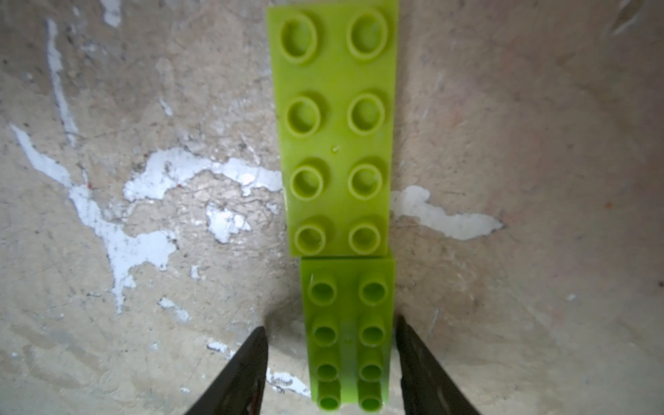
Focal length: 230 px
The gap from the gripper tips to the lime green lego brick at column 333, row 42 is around 9.6 centimetres.
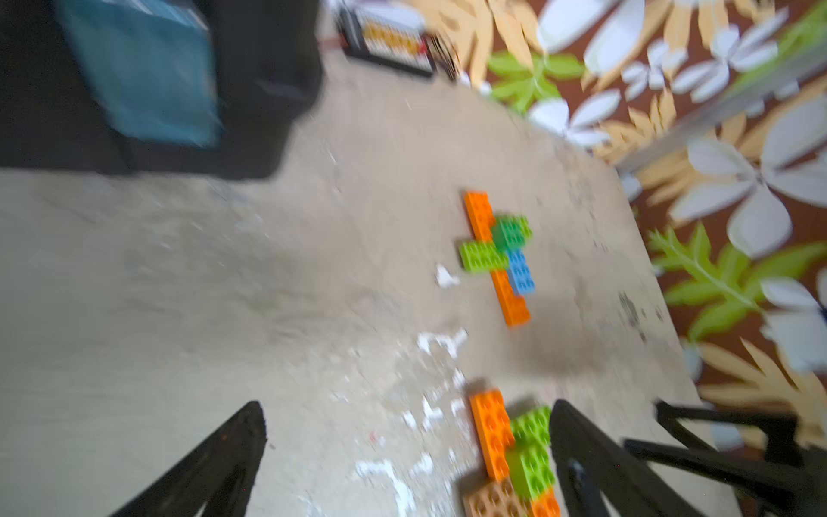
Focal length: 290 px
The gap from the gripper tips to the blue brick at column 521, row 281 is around 28.9 centimetres.
